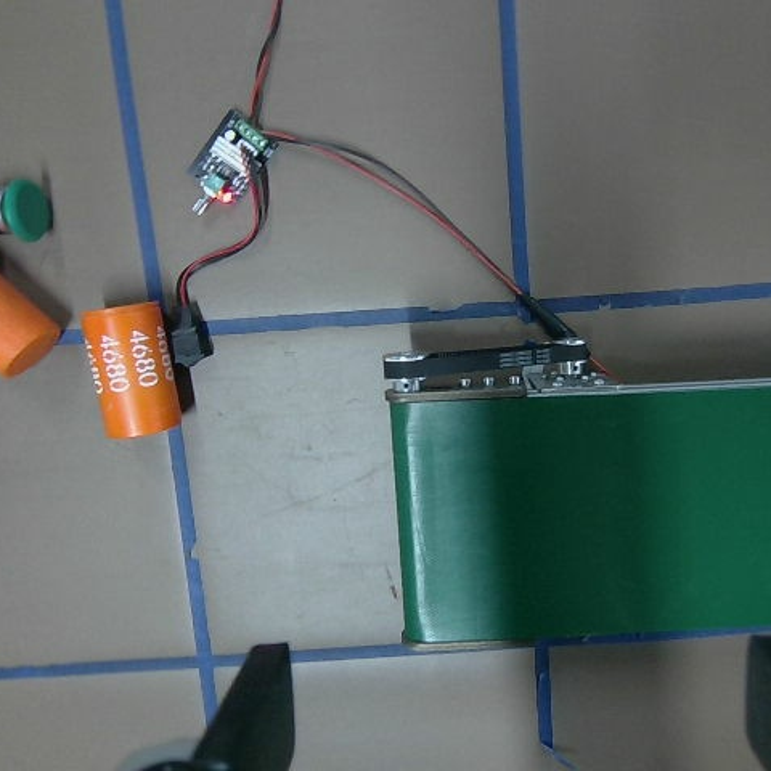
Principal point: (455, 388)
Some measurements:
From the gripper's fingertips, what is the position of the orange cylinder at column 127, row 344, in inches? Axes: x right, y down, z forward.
[-8.2, -3.3, 11.3]
